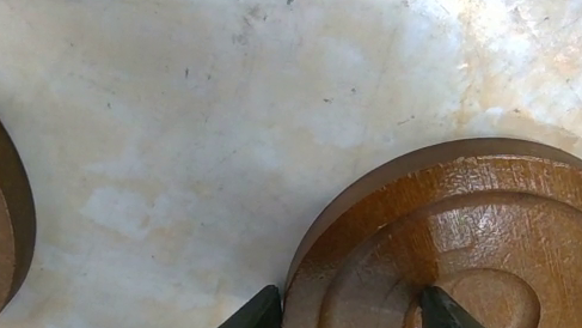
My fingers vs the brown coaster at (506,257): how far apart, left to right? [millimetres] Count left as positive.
-42
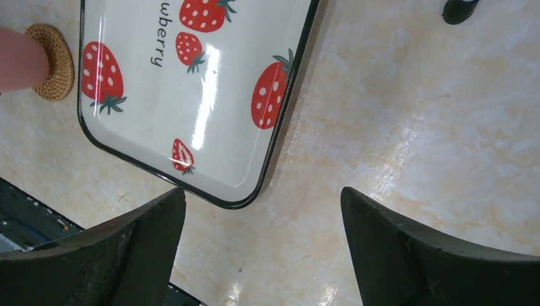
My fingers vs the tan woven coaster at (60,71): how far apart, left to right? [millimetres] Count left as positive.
275
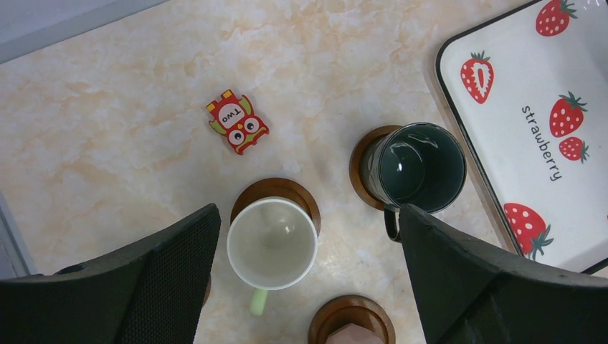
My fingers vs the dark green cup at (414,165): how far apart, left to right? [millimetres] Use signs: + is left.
-132
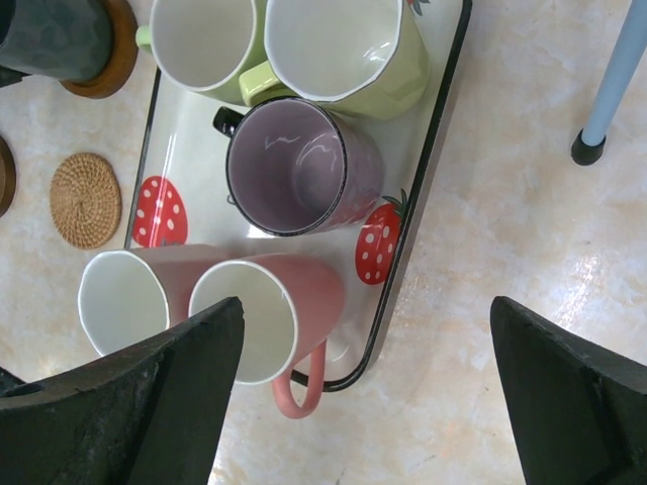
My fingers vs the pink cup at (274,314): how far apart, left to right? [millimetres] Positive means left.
67
